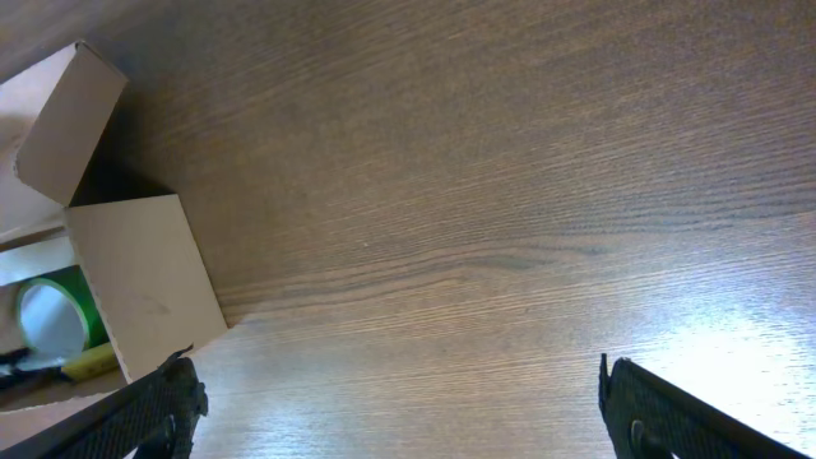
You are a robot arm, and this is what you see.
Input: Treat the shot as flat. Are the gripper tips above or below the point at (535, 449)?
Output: above
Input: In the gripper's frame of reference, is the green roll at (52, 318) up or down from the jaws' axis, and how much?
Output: down: 15.6 cm
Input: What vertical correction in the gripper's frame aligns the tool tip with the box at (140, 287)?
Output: down: 9.9 cm
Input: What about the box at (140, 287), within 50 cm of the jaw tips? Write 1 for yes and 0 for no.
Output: 1
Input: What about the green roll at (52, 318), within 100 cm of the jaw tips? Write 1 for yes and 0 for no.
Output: 1
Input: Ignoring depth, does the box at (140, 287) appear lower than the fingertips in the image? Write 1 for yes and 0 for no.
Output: 0
